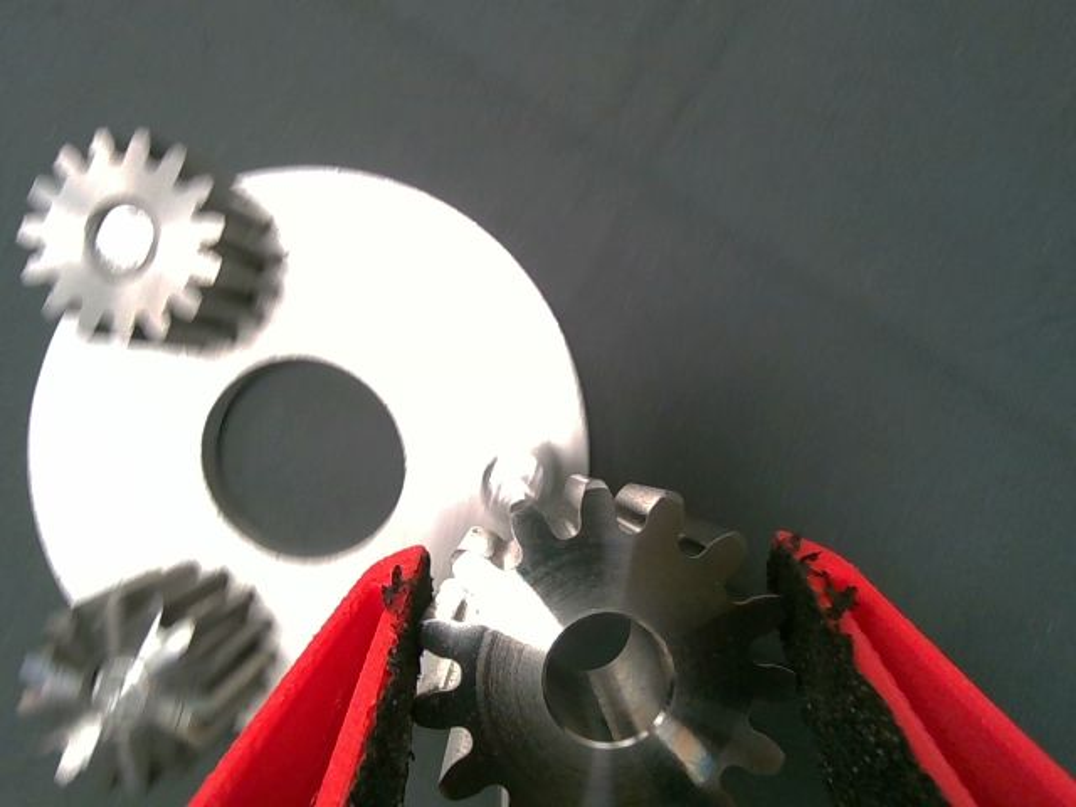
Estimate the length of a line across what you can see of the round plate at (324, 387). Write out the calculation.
Actual span ≈ 13.6 cm
Edge pixels: (59, 579), (508, 255)
Span in pixels = sqrt((508 - 59)^2 + (579 - 255)^2) = 554 px
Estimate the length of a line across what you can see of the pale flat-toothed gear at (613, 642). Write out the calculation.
Actual span ≈ 4.2 cm
Edge pixels: (424, 642), (750, 642)
Span in pixels = 750 - 424 = 326 px
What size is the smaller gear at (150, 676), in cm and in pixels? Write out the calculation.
Actual span ≈ 4.0 cm
Edge pixels: (104, 592), (193, 754)
Span in pixels = sqrt((193 - 104)^2 + (754 - 592)^2) = 185 px
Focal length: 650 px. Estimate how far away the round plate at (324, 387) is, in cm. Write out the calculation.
Depth = focal length * actual span / span in pixels = 650 * 13.6 / 554 = 16.0 cm
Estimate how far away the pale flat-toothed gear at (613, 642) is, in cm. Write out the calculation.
Depth = focal length * actual span / span in pixels = 650 * 4.2 / 326 = 8.4 cm
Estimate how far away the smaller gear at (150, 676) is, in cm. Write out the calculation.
Depth = focal length * actual span / span in pixels = 650 * 4.0 / 185 = 14.1 cm
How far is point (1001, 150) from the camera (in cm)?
16.1
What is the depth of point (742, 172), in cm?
16.2
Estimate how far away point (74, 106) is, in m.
0.161
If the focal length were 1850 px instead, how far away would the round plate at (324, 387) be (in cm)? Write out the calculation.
Depth = focal length * actual span / span in pixels = 1850 * 13.6 / 554 = 45.4 cm
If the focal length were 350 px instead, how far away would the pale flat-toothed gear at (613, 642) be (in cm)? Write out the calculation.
Depth = focal length * actual span / span in pixels = 350 * 4.2 / 326 = 4.5 cm
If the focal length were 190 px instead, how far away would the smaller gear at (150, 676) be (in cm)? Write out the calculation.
Depth = focal length * actual span / span in pixels = 190 * 4.0 / 185 = 4.1 cm
